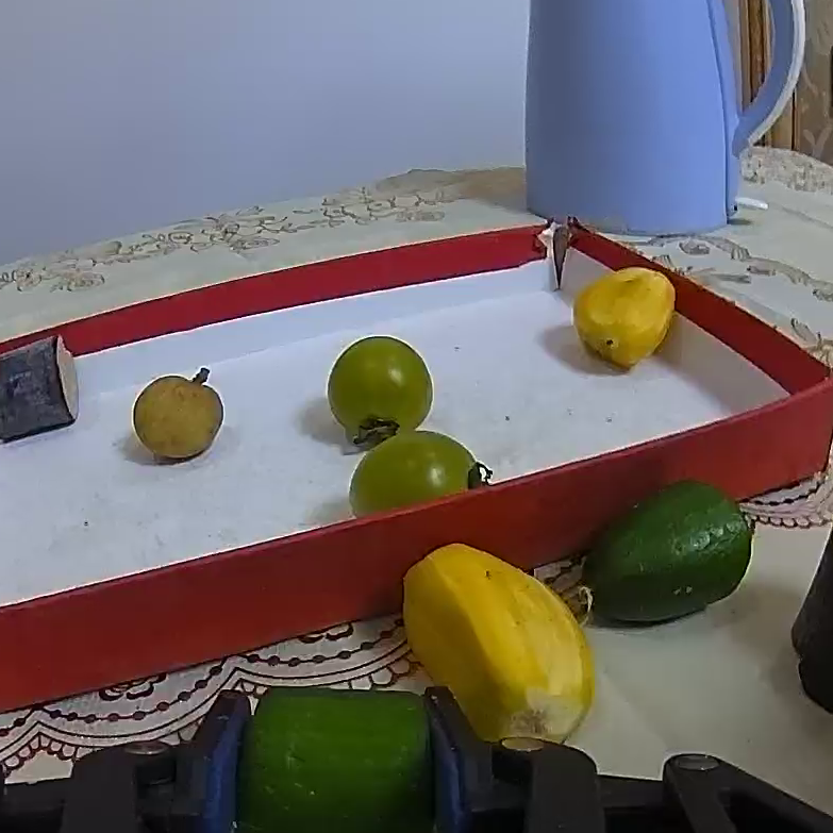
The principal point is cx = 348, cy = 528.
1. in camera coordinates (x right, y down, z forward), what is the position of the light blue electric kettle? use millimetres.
(191, -287, 425)
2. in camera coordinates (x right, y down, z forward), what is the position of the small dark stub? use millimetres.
(-118, -49, 293)
